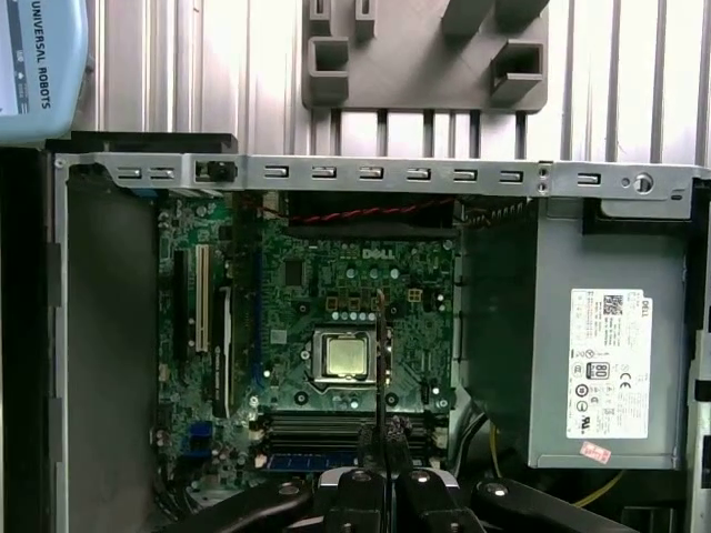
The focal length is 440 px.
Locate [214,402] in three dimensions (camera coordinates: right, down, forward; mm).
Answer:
(-94, 88, 297)

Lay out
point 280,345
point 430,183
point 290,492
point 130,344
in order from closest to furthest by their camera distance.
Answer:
point 290,492, point 430,183, point 130,344, point 280,345

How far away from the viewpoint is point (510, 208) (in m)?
0.259

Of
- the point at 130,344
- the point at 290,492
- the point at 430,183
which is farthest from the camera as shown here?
the point at 130,344

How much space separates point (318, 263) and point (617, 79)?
0.297m

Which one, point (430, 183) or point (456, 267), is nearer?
point (430, 183)

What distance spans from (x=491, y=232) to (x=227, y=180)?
0.586ft

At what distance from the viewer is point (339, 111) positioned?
1.219ft

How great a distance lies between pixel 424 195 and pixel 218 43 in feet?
0.859

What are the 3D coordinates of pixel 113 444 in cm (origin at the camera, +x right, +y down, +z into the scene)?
(-16.6, 11.9, 30.1)

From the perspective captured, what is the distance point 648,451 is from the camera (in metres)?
0.227

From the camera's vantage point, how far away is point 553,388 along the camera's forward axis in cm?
22.5

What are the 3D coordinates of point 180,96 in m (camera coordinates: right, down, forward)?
(-0.146, -0.149, 0.368)

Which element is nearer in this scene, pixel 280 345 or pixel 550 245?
pixel 550 245

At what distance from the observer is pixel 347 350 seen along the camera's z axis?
361 millimetres

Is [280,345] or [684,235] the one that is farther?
[280,345]

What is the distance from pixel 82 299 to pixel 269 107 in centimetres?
21.0

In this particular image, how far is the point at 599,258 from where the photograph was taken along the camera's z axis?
0.222 meters

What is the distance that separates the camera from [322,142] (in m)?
0.371

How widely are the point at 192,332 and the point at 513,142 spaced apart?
311 millimetres

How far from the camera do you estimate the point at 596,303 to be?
0.734 ft

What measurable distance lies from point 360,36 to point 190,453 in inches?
14.63

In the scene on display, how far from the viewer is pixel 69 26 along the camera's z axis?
0.323 m
